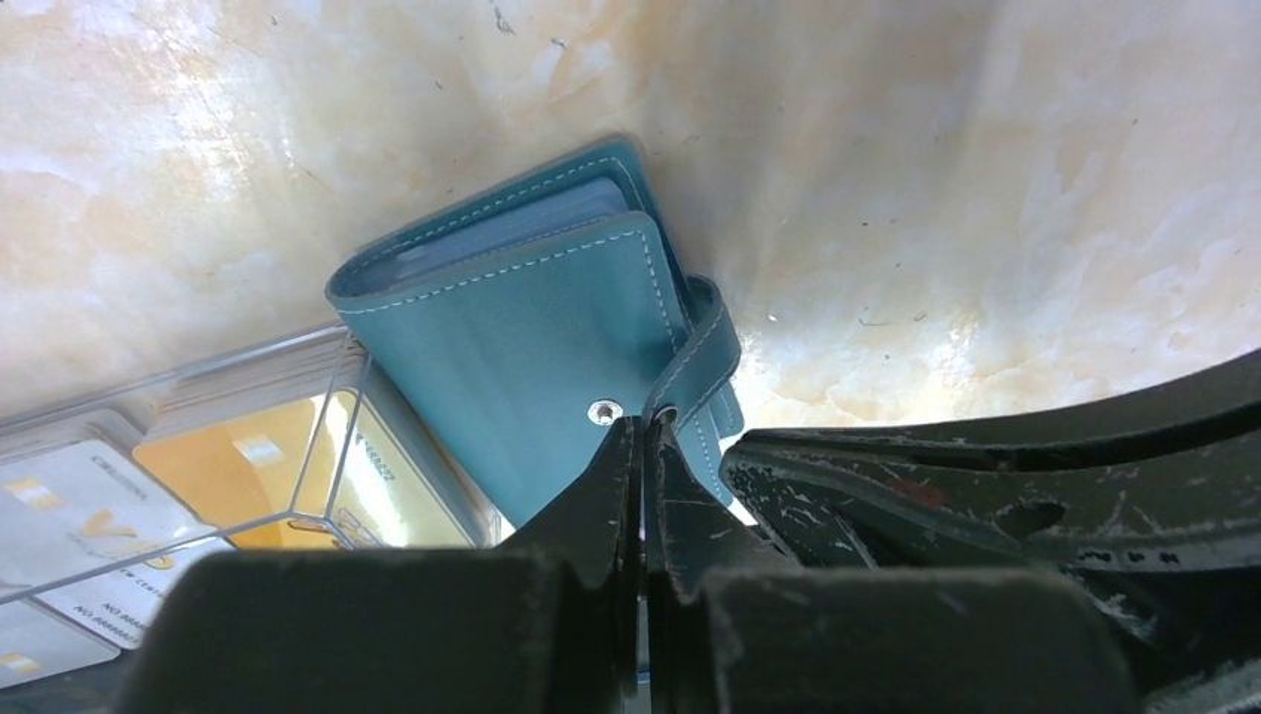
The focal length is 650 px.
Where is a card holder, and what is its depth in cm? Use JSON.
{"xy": [549, 327], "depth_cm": 13.3}
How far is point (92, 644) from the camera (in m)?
0.21
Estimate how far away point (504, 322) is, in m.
0.13
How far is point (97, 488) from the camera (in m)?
0.17
